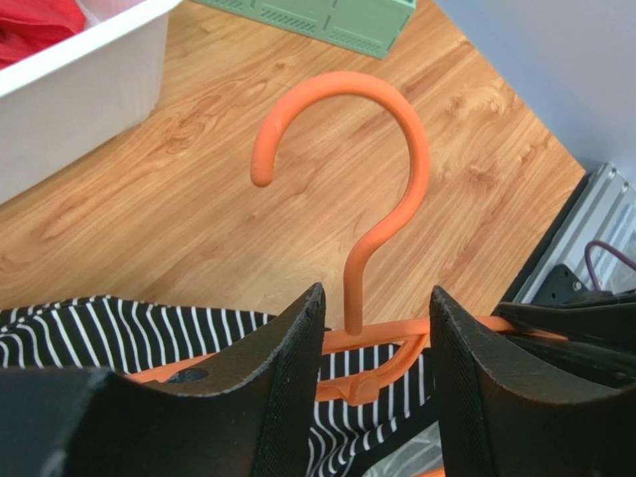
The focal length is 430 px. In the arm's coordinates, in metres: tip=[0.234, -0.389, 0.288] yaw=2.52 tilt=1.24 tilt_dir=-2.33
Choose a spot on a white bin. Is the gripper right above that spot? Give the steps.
White bin: at (32, 116)
Going straight down, the gripper lands at: (264, 356)
Offset right in the picture ≈ -0.170 m
Offset up in the picture ≈ 0.124 m
Picture right, in the arm's axes = (cos(yaw), sin(yaw)) = (cos(2.52), sin(2.52)) = (-0.813, 0.582)
Picture up, in the arm's axes = (-sin(yaw), cos(yaw)) = (-0.582, -0.813)
Move = offset right · picture right + offset up · picture up = -0.170 · (-0.813, 0.582) + 0.124 · (-0.582, -0.813) = (0.066, -0.200) m
Target = tip + move = (0.234, -0.389) + (0.066, -0.200) = (0.300, -0.589) m
Distance to move = √(0.066² + (-0.200)²) = 0.211 m
Lined up (within 0.02 m)? 0.211 ≥ 0.02, so no
